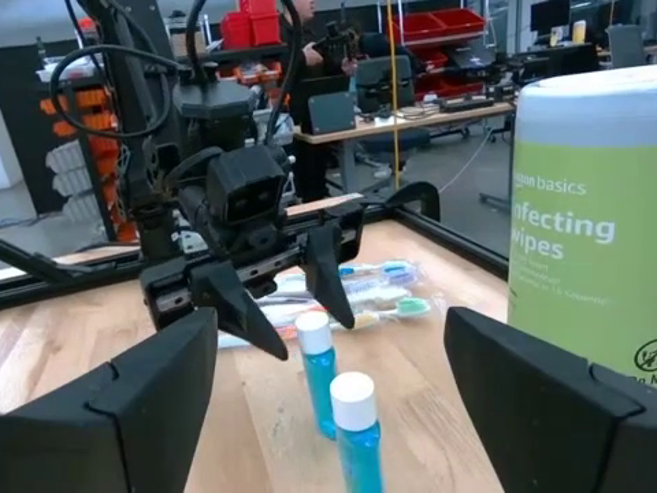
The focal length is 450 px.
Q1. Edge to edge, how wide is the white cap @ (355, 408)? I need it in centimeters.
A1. 2.1 cm

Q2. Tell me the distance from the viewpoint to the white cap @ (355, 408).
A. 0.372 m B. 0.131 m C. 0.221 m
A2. C. 0.221 m

